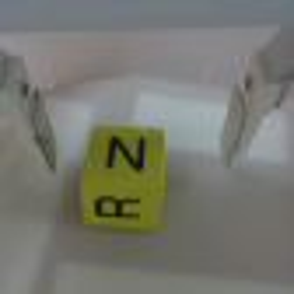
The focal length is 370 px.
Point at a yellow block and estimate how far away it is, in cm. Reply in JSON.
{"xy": [127, 176], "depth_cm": 15.2}
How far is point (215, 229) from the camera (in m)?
0.178
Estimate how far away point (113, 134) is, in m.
0.165
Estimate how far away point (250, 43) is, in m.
0.243
